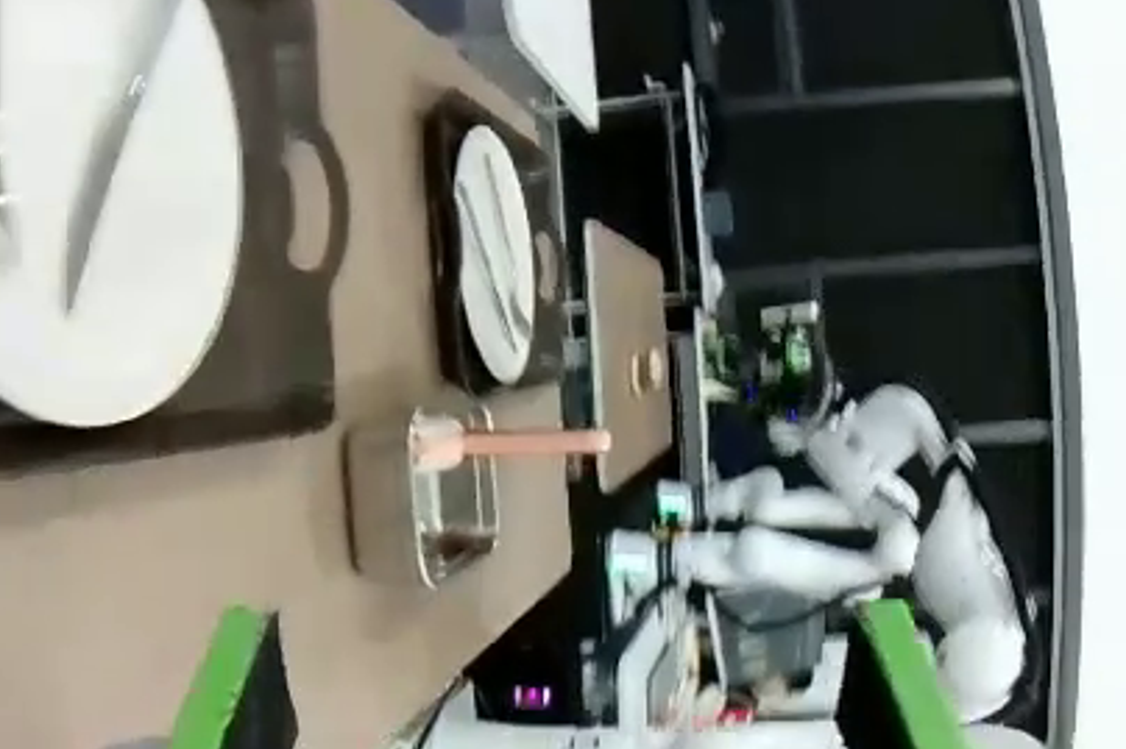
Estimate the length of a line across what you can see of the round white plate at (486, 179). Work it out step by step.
Actual size: about 25.8 cm
Opposite edges: (488, 128), (503, 381)
Size in the image = sqrt((503 - 488)^2 + (381 - 128)^2) = 253 px
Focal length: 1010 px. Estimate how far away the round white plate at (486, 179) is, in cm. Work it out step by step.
Depth = focal length * actual size / size in the image = 1010 * 25.8 / 253 = 103.0 cm
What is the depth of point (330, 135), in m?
0.696
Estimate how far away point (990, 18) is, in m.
3.855
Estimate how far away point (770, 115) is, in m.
4.074
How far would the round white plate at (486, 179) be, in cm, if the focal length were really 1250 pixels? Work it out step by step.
Depth = focal length * actual size / size in the image = 1250 * 25.8 / 253 = 127.5 cm
